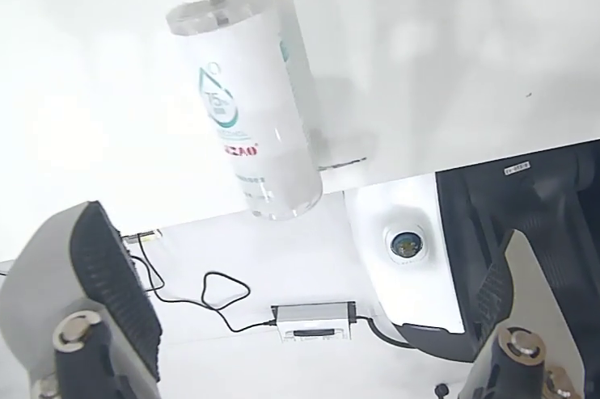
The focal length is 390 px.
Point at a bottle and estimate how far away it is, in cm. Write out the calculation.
Pixel: (227, 26)
Opposite edges: (173, 33), (277, 8)
Size in pixels = sqrt((277 - 173)^2 + (33 - 8)^2) = 107 px
Actual size ≈ 3.8 cm
Depth = focal length * actual size / size in pixels = 390 * 3.8 / 107 = 13.9 cm
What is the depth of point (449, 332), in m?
0.778
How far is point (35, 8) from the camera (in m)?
0.156
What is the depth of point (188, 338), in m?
1.427
